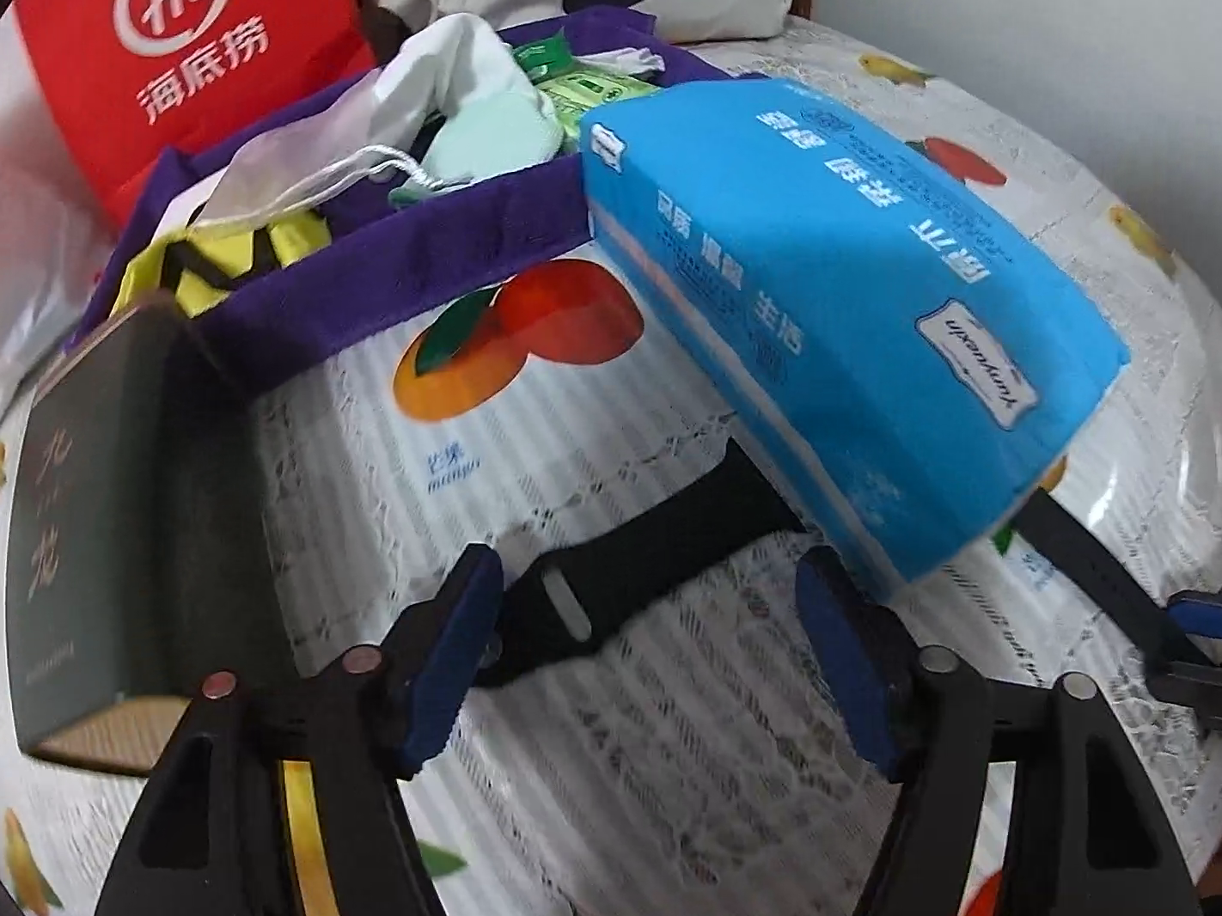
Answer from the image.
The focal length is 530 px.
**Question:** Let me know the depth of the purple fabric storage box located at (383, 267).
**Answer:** Roughly 15.0 cm from the viewpoint.

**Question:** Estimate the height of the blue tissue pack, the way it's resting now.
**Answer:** It stands 6.0 cm high.

